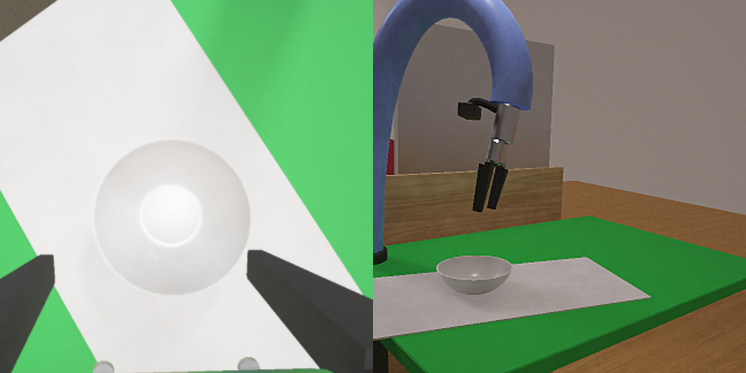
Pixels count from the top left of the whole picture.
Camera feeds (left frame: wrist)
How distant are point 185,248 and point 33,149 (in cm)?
18.7

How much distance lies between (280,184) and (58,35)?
27.0 centimetres

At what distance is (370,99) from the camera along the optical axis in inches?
12.59

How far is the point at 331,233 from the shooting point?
31.5 cm

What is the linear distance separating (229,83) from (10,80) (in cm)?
22.8

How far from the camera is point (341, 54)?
0.320 m

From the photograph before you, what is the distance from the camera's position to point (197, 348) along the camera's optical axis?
30.4 centimetres

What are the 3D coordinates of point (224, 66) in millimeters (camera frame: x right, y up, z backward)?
(35, 118, -316)

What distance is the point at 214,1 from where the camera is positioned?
31.8 centimetres

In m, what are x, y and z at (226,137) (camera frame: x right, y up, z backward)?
(0.036, 0.047, -0.311)

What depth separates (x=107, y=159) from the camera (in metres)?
0.306

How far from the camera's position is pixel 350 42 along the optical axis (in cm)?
32.1

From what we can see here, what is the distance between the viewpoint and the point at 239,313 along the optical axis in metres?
0.306

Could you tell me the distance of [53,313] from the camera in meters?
0.302

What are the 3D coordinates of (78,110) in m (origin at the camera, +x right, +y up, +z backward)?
(-0.112, 0.079, -0.307)

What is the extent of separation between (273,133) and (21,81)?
262mm

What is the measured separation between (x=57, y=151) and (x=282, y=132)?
0.223 metres
